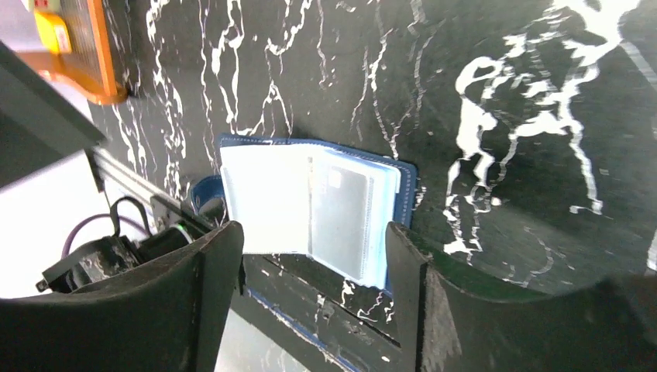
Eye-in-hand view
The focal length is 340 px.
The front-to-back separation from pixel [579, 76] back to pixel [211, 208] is 224 mm.
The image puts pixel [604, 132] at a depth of 141 mm.
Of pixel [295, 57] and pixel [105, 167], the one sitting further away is pixel [105, 167].
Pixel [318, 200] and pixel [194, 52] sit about 182 mm from each other.
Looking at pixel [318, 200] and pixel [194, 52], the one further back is pixel [194, 52].
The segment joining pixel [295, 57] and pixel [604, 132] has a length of 180 mm.
